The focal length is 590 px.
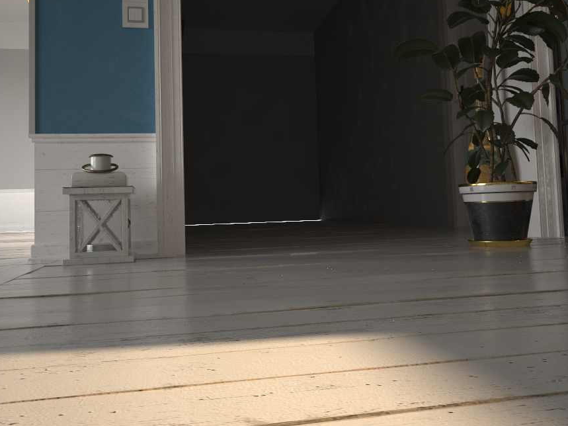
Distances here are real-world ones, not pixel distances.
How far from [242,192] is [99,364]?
8.17 m

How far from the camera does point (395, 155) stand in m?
5.98

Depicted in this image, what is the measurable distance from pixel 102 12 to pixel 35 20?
31 cm

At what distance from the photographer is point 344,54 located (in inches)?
298

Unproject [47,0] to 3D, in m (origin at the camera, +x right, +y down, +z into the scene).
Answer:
(-1.14, -1.03, 2.79)

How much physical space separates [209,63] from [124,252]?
22.4 feet

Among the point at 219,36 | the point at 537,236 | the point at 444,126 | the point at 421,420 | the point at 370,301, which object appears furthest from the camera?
the point at 219,36

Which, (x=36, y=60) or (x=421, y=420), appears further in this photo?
(x=36, y=60)

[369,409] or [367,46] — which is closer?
[369,409]

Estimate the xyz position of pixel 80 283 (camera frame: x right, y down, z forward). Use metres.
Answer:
(-0.63, 0.21, 1.84)

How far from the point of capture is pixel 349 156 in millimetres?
7546

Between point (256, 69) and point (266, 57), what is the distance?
0.25 meters

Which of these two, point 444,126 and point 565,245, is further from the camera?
point 444,126

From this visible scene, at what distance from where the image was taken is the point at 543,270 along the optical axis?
67.8 inches

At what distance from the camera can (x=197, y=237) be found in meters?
4.58

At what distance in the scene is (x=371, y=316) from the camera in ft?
3.69

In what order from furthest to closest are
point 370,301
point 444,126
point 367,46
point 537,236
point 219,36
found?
point 219,36 → point 367,46 → point 444,126 → point 537,236 → point 370,301

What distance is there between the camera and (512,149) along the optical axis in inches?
136

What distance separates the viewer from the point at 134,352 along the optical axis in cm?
92

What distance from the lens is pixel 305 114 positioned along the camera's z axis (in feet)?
30.1

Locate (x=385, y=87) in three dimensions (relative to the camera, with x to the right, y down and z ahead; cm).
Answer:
(109, -134, 617)

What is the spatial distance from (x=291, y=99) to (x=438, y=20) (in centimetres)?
443

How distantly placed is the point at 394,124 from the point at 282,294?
15.7 feet
